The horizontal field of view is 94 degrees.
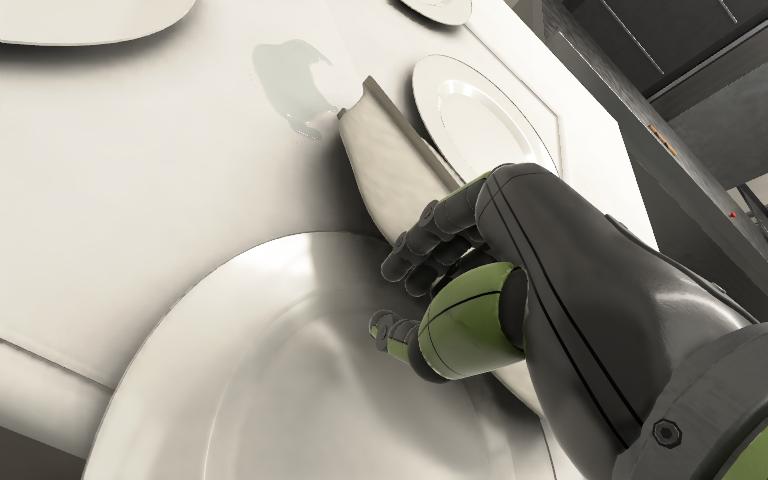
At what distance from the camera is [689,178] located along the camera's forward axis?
158.5 centimetres

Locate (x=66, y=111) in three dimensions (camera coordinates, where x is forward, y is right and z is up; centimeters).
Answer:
(20.3, -18.1, 7.3)

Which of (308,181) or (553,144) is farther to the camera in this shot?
(553,144)

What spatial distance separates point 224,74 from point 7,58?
0.122 meters

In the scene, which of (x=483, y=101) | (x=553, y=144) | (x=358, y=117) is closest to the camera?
(x=358, y=117)

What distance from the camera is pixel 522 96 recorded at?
675mm

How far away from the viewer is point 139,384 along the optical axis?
0.477ft

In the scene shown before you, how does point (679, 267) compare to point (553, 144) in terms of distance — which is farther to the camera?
point (553, 144)

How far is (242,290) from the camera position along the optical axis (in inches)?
7.58

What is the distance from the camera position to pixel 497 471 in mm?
241

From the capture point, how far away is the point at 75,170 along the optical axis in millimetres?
192

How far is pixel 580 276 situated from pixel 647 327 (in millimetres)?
16

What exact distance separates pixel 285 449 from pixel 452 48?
1.981ft

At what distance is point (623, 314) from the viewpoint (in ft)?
0.224

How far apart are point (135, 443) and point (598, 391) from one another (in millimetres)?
159

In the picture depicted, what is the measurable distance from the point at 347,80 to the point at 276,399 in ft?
1.028

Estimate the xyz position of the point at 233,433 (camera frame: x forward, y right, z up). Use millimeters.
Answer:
(164, -69, -89)

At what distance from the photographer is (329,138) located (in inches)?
12.51

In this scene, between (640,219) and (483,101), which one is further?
(640,219)

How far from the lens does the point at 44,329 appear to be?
15.7 centimetres

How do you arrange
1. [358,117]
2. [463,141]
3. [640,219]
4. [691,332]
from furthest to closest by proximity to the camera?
1. [640,219]
2. [463,141]
3. [358,117]
4. [691,332]

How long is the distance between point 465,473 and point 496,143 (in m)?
0.408

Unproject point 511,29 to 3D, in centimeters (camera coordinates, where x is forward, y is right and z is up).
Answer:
(97.4, 34.8, 57.4)
